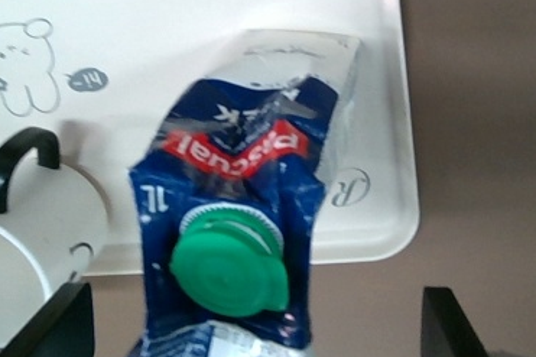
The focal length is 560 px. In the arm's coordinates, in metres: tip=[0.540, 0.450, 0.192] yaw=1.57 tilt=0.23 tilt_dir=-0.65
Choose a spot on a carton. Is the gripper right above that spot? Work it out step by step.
Carton: pixel (224, 226)
Where the gripper would land: (262, 301)
Gap right in the image: about -0.009 m
Gap up in the image: about 0.026 m
Image right, in the arm's axes = (cos(yaw), sin(yaw)) = (cos(1.57), sin(1.57)) = (0.001, 1.000)
Image up, in the arm's axes = (-sin(yaw), cos(yaw)) = (-1.000, 0.001)
Move = gap right * image right + gap up * image up = -0.009 * (0.001, 1.000) + 0.026 * (-1.000, 0.001) = (-0.026, -0.009) m
New position = tip + move = (0.540, 0.450) + (-0.026, -0.009) = (0.514, 0.441) m
Length of the move = sqrt((-0.026)^2 + (-0.009)^2) = 0.028 m
Lined up (within 0.02 m)? 0.028 >= 0.02, so no
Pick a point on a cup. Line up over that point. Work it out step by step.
Cup: pixel (0, 255)
Where the gripper would land: (262, 301)
Gap right in the image: about -0.209 m
Gap up in the image: about -0.099 m, ignoring height (the point only appears above the landing spot because of the viewpoint)
Image right, in the arm's axes = (cos(yaw), sin(yaw)) = (cos(1.57), sin(1.57)) = (0.001, 1.000)
Image up, in the arm's axes = (-sin(yaw), cos(yaw)) = (-1.000, 0.001)
Move = gap right * image right + gap up * image up = -0.209 * (0.001, 1.000) + (-0.099) * (-1.000, 0.001) = (0.099, -0.209) m
New position = tip + move = (0.540, 0.450) + (0.099, -0.209) = (0.639, 0.241) m
Length of the move = sqrt(0.099^2 + (-0.209)^2) = 0.231 m
Already lined up (within 0.02 m)? 0.231 >= 0.02, so no
